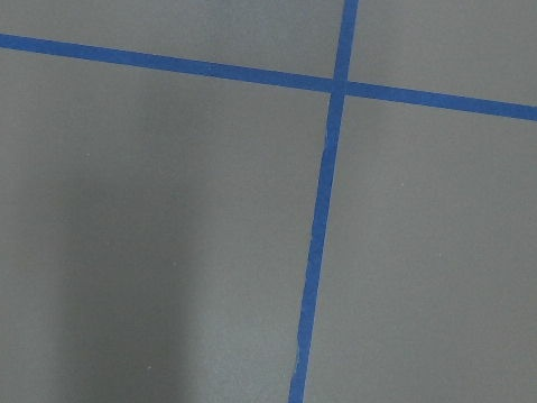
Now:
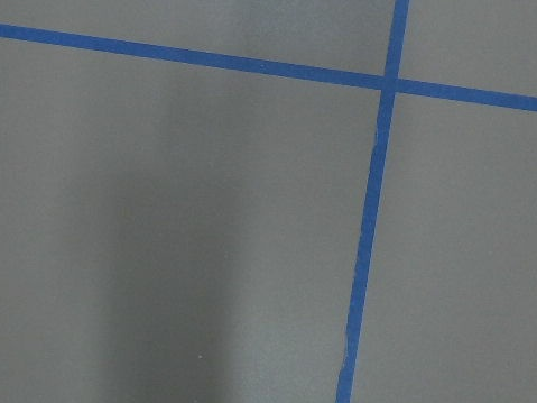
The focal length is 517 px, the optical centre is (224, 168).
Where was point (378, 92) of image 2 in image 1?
[327, 95]
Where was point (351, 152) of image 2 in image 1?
[301, 155]
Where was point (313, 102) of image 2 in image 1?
[262, 106]
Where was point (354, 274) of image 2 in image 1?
[305, 279]
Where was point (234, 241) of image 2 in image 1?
[184, 248]
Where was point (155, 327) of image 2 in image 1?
[103, 338]
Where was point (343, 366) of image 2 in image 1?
[295, 372]
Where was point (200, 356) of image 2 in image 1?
[149, 366]
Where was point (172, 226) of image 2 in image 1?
[119, 233]
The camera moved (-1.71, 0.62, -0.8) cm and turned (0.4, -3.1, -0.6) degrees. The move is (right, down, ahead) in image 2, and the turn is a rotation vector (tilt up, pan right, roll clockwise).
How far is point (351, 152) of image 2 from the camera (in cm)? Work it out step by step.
Match in image 1: (301, 155)
Lens distortion: small
Corrected for the turn = (301, 155) rotated by (-0.4, 3.1, 0.6) degrees = (330, 159)
Shift in x = 330 - 351 = -21 px
Pixels from centre = 330 - 224 = 106 px
Depth = (focal length × move right - pixels from centre × move ahead) / shift = (517 × (-1.71) - 106 × (-0.8)) / (-21) = (-884.07 - (-84.8)) / (-21) = -799.27 / (-21) = 38.1 cm
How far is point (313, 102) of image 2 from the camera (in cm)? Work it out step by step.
Match in image 1: (262, 106)
Lens distortion: small
Corrected for the turn = (262, 106) rotated by (-0.4, 3.1, 0.6) degrees = (291, 110)
Shift in x = 291 - 313 = -22 px
Pixels from centre = 291 - 224 = 67 px
Depth = (focal length × move right - pixels from centre × move ahead) / shift = (517 × (-1.71) - 67 × (-0.8)) / (-22) = (-884.07 - (-53.6)) / (-22) = -830.47 / (-22) = 37.7 cm
